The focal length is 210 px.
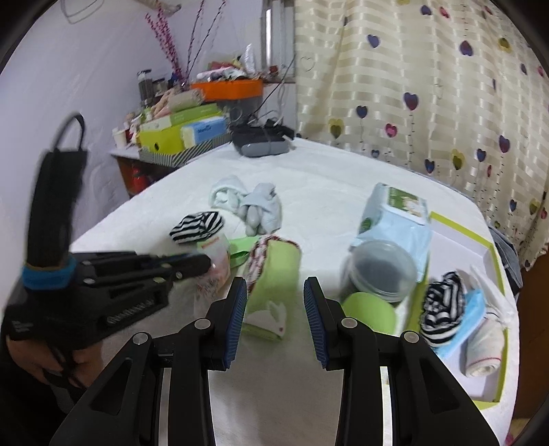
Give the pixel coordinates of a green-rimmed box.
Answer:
(491, 254)

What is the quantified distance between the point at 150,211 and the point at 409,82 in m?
0.824

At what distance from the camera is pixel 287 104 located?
0.768 metres

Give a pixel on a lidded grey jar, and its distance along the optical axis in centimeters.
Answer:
(381,270), 17.0 centimeters

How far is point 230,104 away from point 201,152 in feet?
1.037

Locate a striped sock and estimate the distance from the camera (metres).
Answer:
(442, 312), 0.137 metres

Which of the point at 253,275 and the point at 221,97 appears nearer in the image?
the point at 253,275

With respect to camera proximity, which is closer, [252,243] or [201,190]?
[252,243]

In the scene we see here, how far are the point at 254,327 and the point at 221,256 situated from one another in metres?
0.073

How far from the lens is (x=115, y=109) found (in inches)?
28.44

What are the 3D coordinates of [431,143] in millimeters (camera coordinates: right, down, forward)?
(516, -282, 502)

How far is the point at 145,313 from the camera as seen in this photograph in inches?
3.85

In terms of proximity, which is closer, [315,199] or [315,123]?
[315,199]

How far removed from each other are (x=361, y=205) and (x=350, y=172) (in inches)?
5.30

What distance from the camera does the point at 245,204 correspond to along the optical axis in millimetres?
276

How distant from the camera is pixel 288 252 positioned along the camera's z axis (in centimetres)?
22.7

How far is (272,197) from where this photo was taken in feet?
0.951

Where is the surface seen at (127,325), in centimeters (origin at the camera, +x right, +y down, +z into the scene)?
(-7.8, 5.1, 8.4)

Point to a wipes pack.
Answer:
[398, 219]

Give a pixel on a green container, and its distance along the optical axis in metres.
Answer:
(367, 312), 0.138 metres

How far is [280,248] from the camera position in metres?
0.227

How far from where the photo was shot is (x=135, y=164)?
0.898 metres
